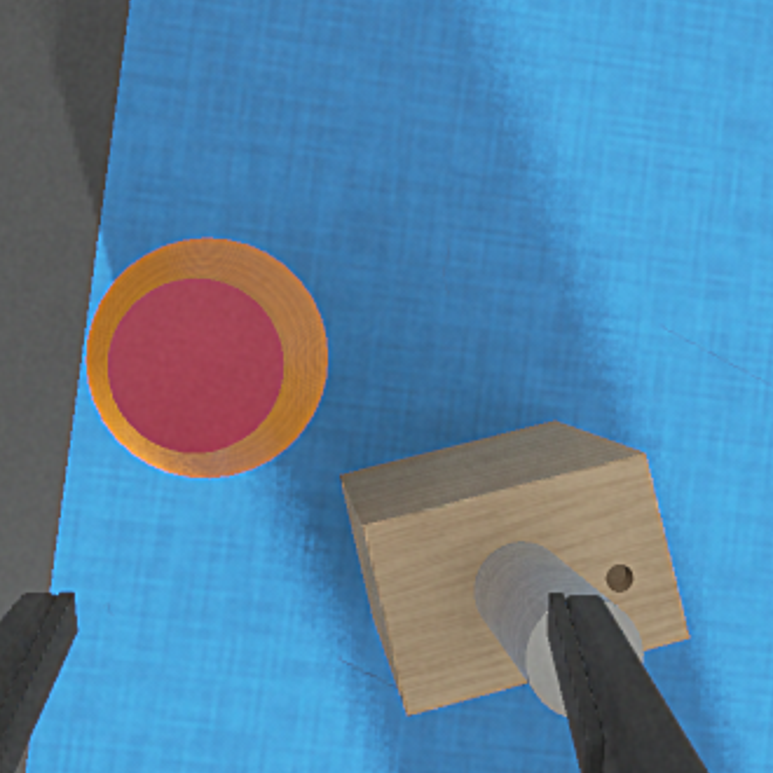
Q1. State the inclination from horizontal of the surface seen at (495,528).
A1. around 0 deg

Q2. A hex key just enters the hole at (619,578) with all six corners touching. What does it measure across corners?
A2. around 0.006 m

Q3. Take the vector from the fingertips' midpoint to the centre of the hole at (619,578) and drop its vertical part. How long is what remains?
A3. around 0.072 m

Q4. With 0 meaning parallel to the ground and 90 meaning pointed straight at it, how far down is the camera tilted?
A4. around 83 deg

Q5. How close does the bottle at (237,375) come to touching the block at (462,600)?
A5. around 0.024 m

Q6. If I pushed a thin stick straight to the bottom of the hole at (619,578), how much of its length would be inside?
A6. around 0.005 m

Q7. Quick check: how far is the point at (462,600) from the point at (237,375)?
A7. around 0.082 m

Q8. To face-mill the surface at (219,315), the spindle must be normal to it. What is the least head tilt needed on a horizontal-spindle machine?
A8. around 90 deg

